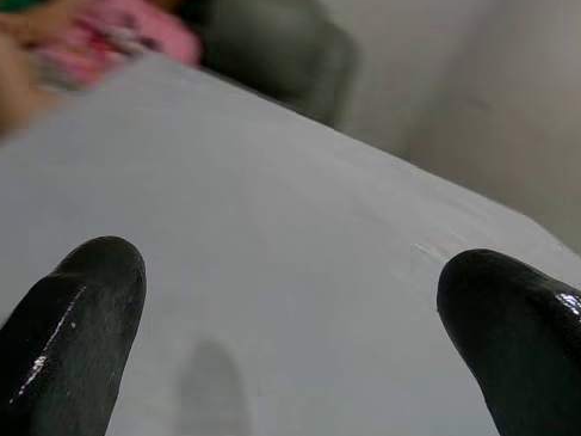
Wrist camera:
Camera-wise, point (96, 431) or point (295, 412), which is closer?
Answer: Point (96, 431)
I want to know how far point (57, 356) is from the camera.
Answer: 6.1cm
So how far is point (295, 412) from point (457, 288)?
Answer: 11.0cm
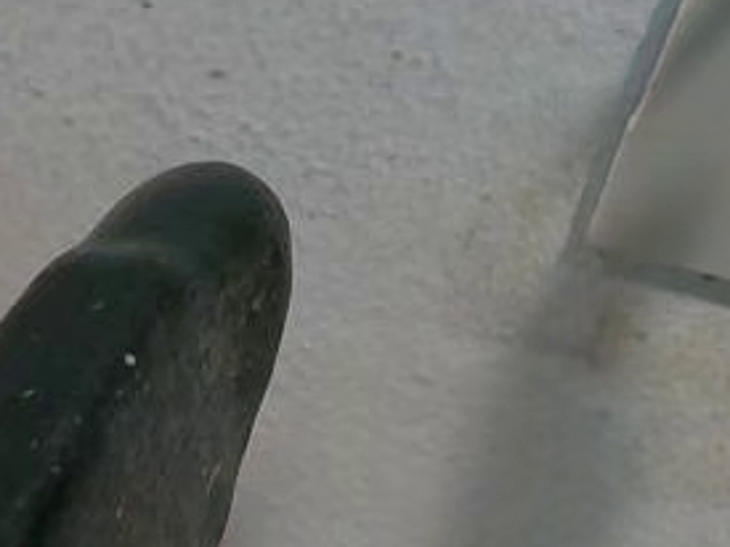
I want to know how far point (521, 277) is from the camera.
Answer: 20.4cm
So how far is point (683, 227) from point (521, 277)?
Answer: 3.2cm
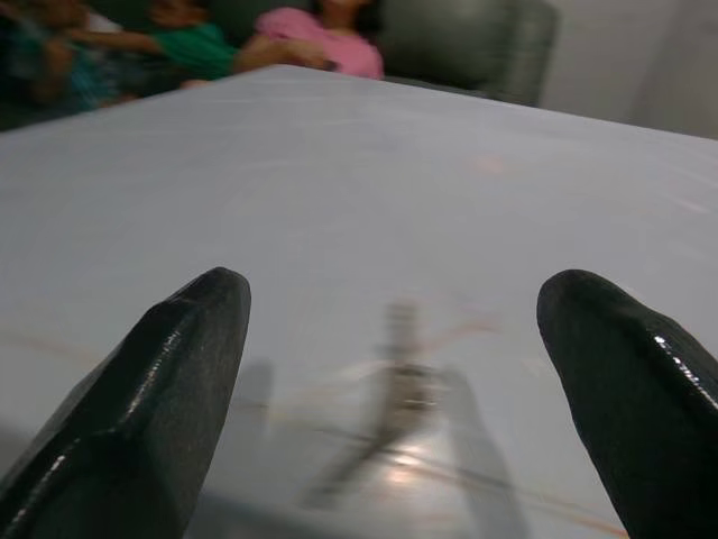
I want to know how far point (427, 243) is from the camera.
Answer: 28.1cm
So how far is point (427, 243) from point (435, 109)?
Answer: 40.8cm
